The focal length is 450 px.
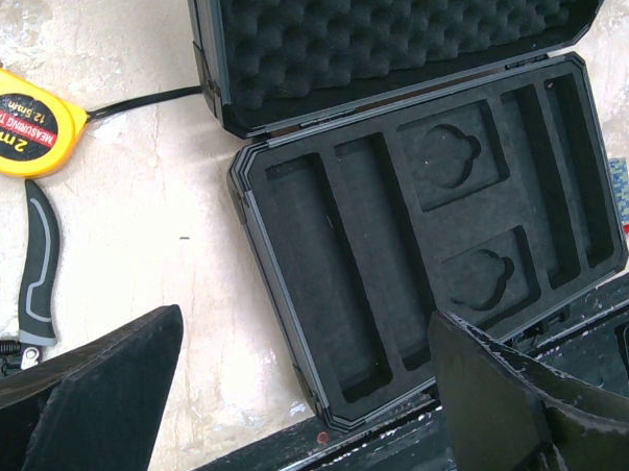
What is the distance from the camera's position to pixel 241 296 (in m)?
0.343

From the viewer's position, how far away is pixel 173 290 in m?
0.324

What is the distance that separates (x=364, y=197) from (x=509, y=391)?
0.861 feet

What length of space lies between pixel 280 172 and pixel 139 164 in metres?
0.097

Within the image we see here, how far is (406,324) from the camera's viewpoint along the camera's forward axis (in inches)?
13.71

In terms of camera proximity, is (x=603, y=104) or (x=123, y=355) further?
(x=603, y=104)

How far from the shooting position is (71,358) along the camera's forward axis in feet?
0.319

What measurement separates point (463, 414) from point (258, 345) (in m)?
0.257

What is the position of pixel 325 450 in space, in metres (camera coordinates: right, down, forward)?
(0.010, 0.178, 0.367)

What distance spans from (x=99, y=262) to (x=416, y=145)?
0.246 m

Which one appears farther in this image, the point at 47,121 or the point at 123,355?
the point at 47,121

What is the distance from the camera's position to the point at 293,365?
33.2cm

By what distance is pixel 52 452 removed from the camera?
0.078m

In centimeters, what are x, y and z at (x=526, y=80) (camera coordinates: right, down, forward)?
(17.8, -13.0, 37.1)

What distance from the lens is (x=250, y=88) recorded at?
28.7 centimetres

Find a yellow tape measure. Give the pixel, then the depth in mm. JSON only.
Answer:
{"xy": [23, 121], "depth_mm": 270}

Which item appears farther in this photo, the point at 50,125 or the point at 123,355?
the point at 50,125

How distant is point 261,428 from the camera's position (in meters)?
0.349
